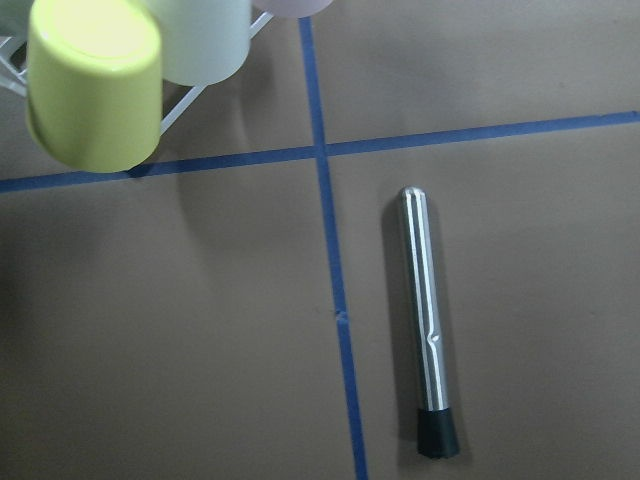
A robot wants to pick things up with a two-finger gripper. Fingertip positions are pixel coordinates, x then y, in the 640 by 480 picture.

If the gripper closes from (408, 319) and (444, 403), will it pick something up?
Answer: No

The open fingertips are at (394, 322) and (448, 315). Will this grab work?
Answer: Yes

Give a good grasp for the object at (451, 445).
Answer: [[393, 324], [449, 316]]

